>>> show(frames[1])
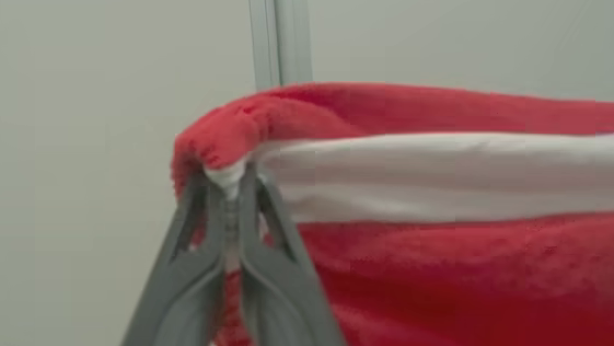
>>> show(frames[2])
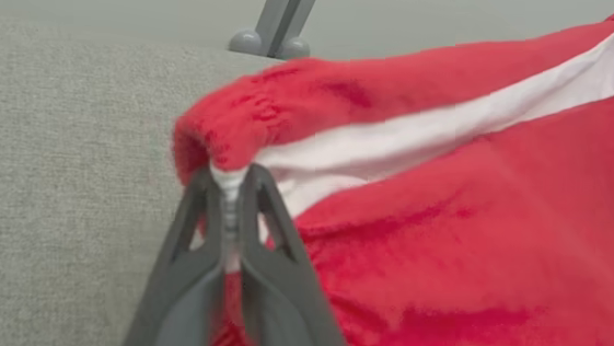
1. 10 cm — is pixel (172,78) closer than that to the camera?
no
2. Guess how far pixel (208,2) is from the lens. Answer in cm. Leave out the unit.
60.4
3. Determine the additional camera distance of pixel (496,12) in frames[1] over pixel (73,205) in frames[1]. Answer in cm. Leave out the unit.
22.5
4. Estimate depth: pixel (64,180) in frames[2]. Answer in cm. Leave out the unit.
19.9
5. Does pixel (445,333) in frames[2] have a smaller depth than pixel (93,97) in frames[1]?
yes
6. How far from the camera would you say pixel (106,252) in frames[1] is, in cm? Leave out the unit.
51.5
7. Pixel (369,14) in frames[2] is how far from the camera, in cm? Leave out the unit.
69.2
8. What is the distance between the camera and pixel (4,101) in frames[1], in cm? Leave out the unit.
47.2
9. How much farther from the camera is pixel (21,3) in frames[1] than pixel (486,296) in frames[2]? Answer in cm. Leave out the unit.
29.2
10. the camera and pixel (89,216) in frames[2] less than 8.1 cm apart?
no
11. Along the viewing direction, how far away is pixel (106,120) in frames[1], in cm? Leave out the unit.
51.3
